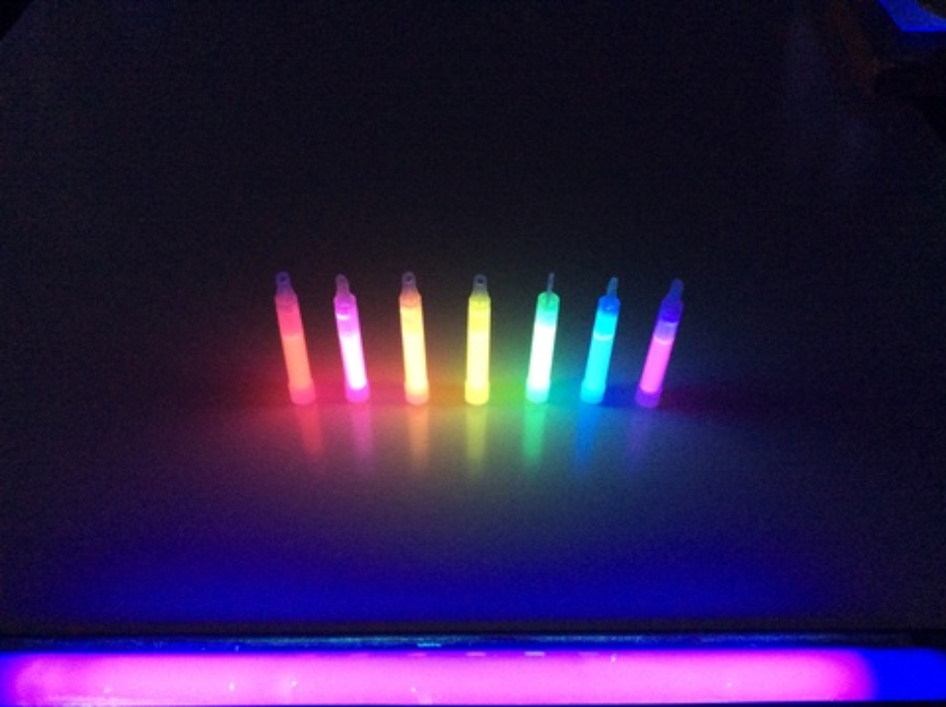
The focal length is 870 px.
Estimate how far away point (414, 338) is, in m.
0.512
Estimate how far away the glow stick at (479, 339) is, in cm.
51.8
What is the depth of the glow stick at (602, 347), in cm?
51.9
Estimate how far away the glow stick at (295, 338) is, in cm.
51.6
